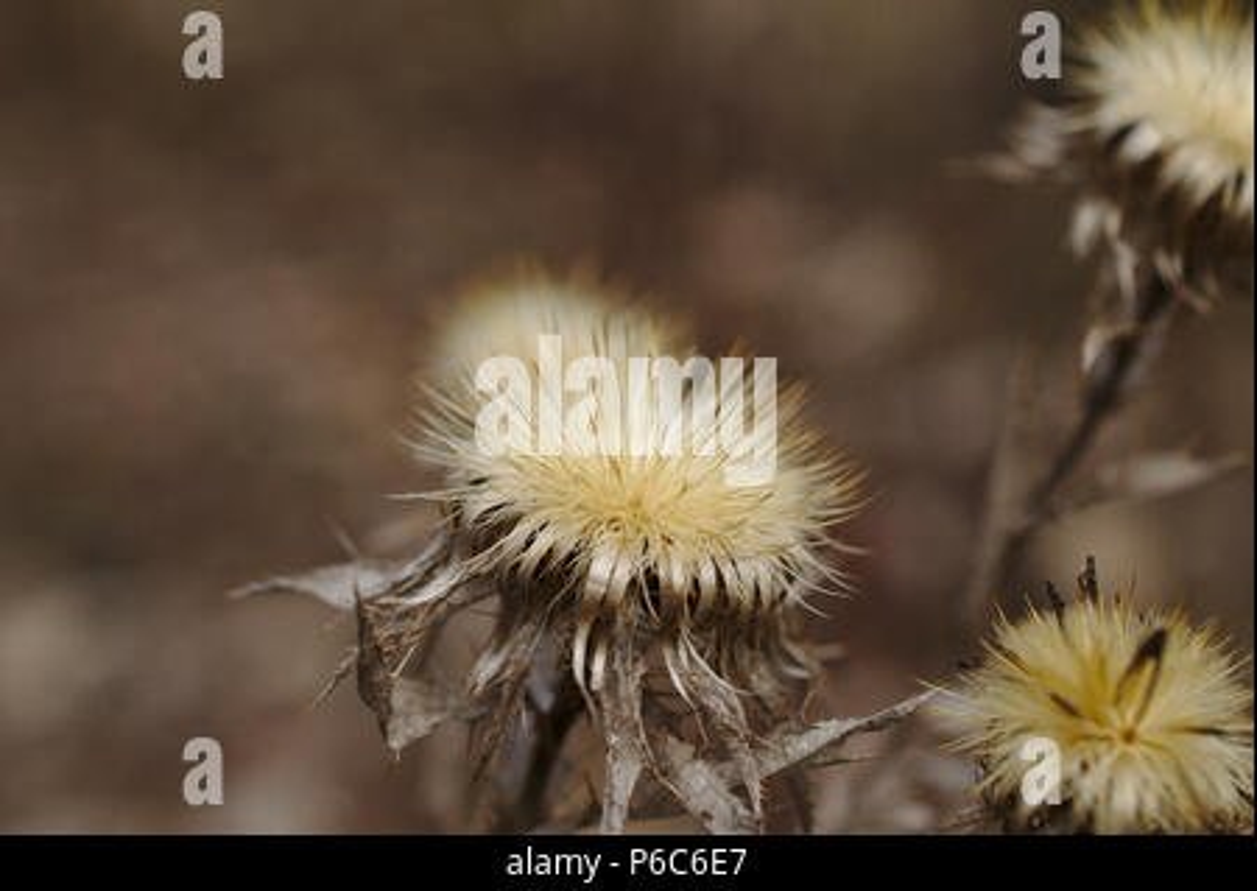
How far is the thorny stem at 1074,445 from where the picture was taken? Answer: Its depth is about 16.3 centimeters.
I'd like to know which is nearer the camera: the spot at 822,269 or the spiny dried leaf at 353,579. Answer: The spiny dried leaf at 353,579 is nearer.
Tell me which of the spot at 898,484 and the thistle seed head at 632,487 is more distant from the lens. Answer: The spot at 898,484 is farther.
